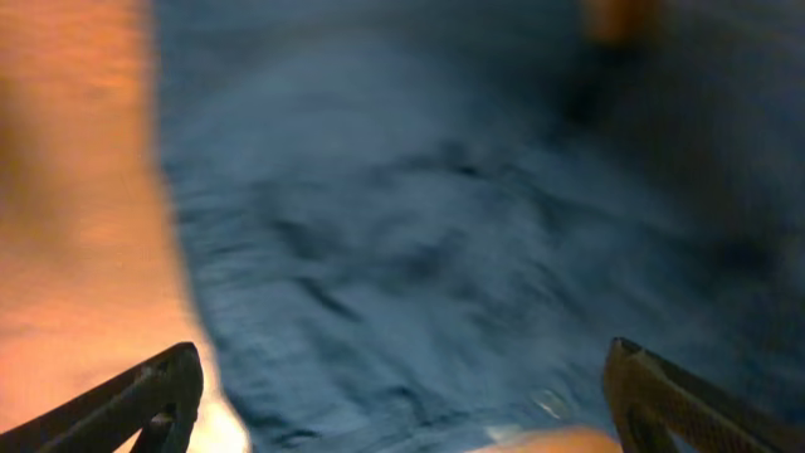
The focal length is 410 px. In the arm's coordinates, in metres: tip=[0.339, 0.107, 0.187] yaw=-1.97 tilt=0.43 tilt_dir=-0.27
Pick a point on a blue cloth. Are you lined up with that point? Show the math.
Blue cloth: pixel (429, 252)
Going straight down, the gripper lands at: (417, 274)
Gap right in the picture ≈ 0.010 m
Gap up in the picture ≈ 0.016 m
Picture right, in the arm's axes = (cos(yaw), sin(yaw)) = (cos(-1.97), sin(-1.97)) = (-0.389, -0.921)
Picture up, in the arm's axes = (-sin(yaw), cos(yaw)) = (0.921, -0.389)
Move = gap right × picture right + gap up × picture up = 0.010 × (-0.389, -0.921) + 0.016 × (0.921, -0.389) = (0.011, -0.015) m
Target = tip + move = (0.339, 0.107) + (0.011, -0.015) = (0.350, 0.092) m
Length of the move = √(0.011² + (-0.015)²) = 0.019 m
Lined up (within 0.02 m)? 0.019 < 0.02, so yes
